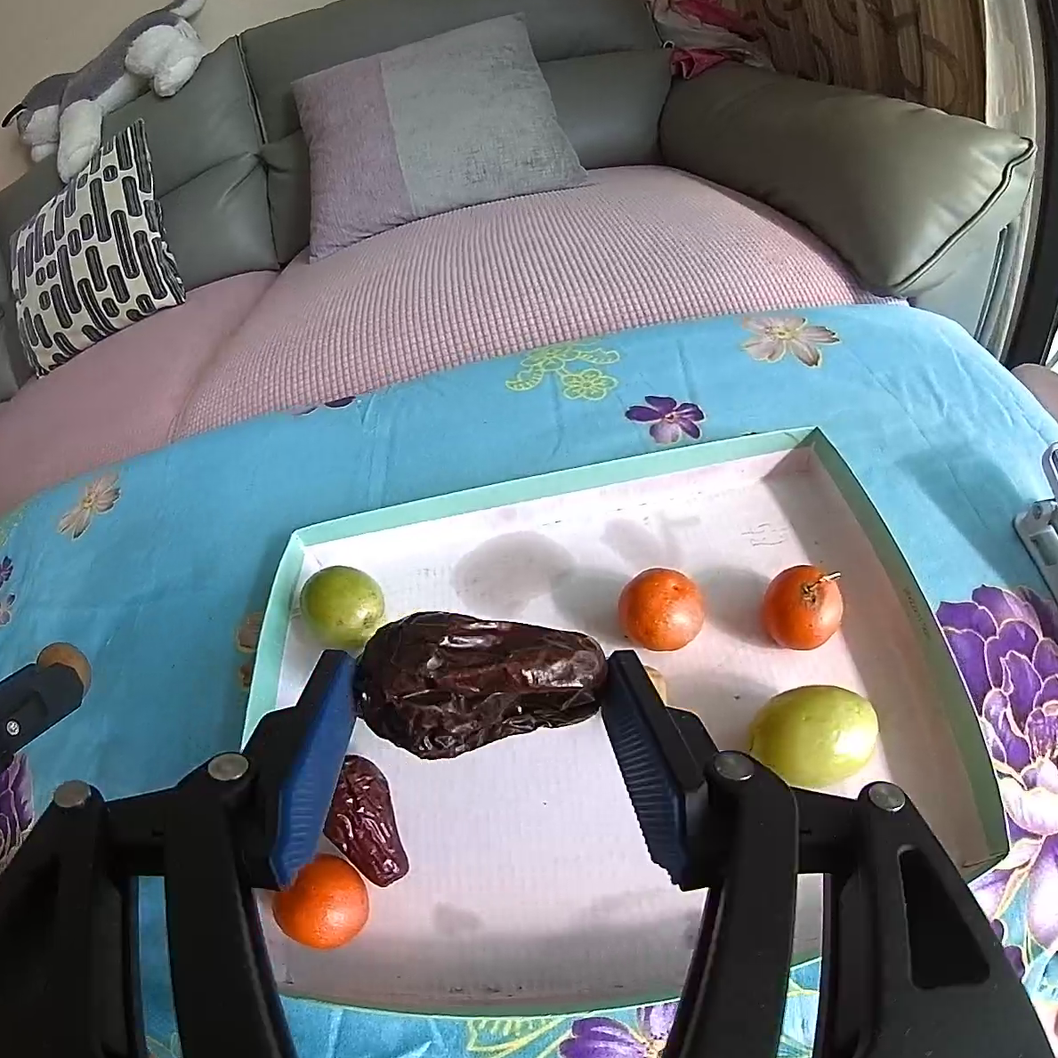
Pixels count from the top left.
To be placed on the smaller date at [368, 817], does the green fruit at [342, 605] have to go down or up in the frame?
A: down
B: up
A

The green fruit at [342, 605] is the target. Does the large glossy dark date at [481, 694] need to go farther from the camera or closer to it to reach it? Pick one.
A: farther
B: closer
A

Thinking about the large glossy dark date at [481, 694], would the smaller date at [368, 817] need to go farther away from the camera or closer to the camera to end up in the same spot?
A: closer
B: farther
A

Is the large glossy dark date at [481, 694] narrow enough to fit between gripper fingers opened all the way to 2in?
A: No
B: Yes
B

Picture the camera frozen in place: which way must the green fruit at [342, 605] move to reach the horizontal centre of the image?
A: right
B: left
A

